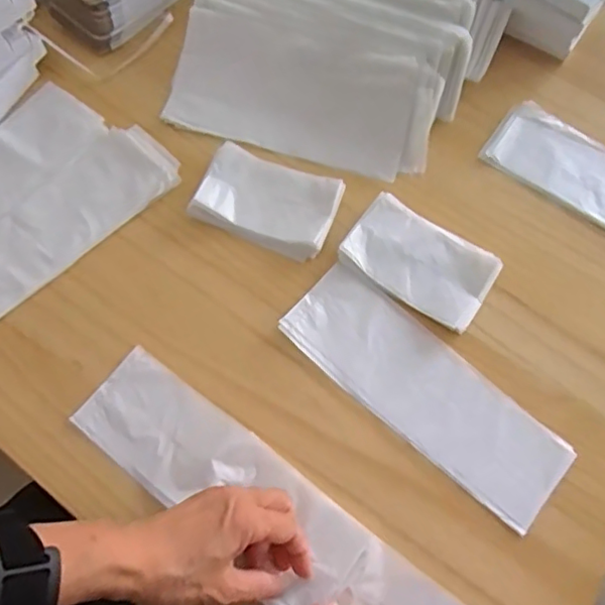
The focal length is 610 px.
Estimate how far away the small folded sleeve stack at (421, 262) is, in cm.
55.2
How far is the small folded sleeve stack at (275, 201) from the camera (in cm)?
57.9
